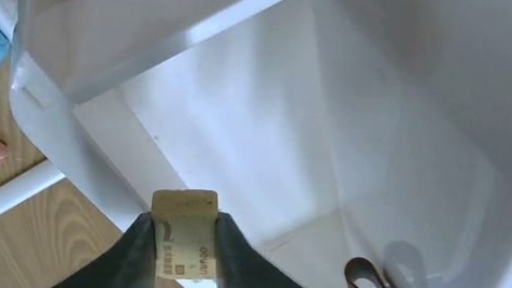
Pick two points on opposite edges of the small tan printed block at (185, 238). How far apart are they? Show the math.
True span ≈ 2.9 cm
Opposite edges: (185, 190), (185, 279)
Apparent span = 279 - 190 = 89 px
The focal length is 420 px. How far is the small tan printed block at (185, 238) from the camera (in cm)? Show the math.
Distance = focal length * true span / apparent span = 420 * 2.9 / 89 = 13.7 cm
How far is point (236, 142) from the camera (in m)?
0.25
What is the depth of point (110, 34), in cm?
12.5
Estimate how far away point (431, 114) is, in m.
0.08
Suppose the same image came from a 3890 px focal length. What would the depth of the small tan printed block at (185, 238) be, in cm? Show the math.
Distance = focal length * true span / apparent span = 3890 * 2.9 / 89 = 126.8 cm
